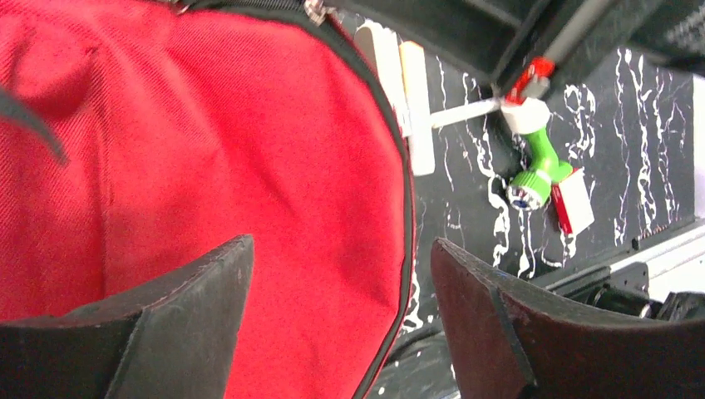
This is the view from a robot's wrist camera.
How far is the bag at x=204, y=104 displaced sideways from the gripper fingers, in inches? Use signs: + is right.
-3.0

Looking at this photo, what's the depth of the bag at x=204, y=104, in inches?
7.8

